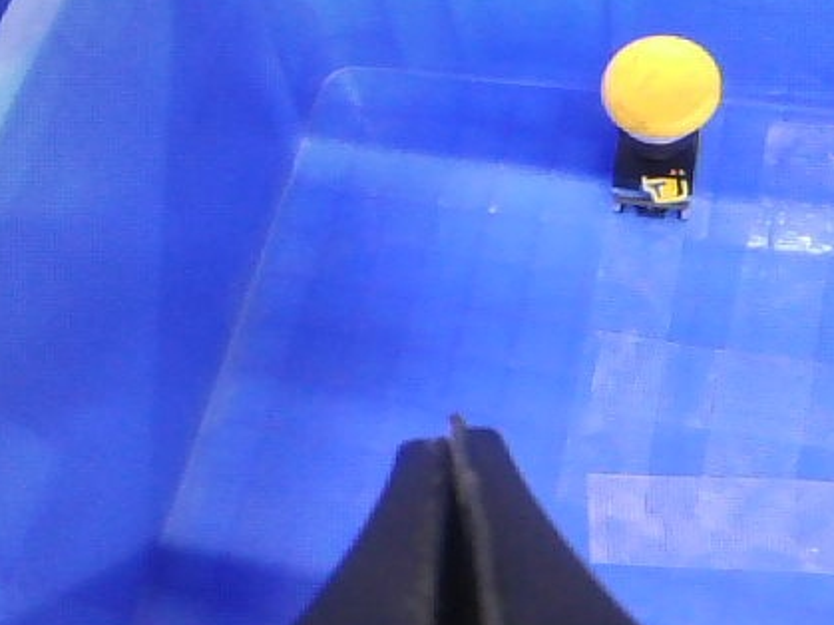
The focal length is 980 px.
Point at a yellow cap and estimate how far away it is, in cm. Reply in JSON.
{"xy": [663, 84], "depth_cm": 32.3}
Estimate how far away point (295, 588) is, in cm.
35.0
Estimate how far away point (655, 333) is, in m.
0.370
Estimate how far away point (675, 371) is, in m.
0.363
